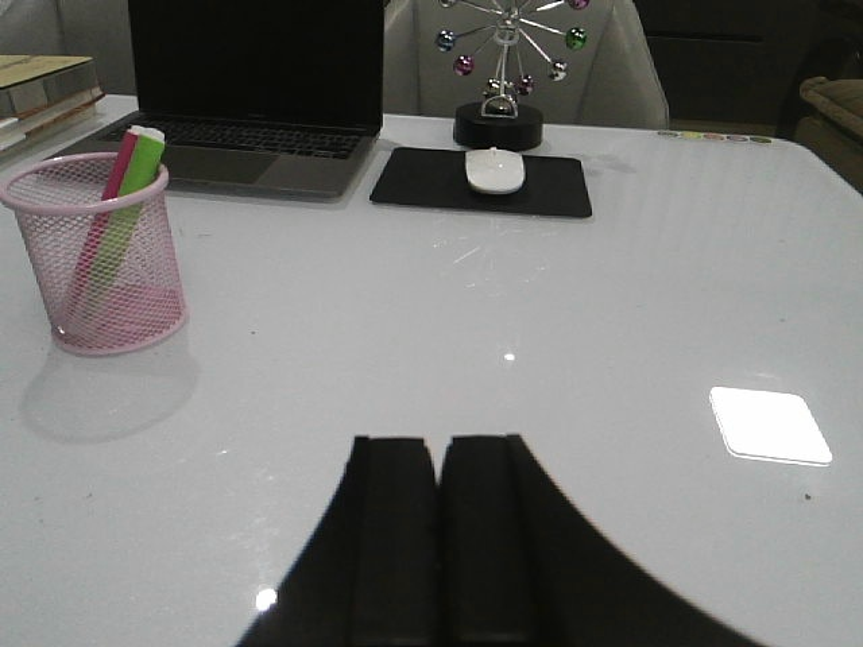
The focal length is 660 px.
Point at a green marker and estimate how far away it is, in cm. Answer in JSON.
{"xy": [140, 162], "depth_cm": 40.1}
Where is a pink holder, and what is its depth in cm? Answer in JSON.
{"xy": [99, 256], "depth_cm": 37.9}
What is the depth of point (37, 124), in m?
0.717
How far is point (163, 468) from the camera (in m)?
0.331
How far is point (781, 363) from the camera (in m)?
0.423
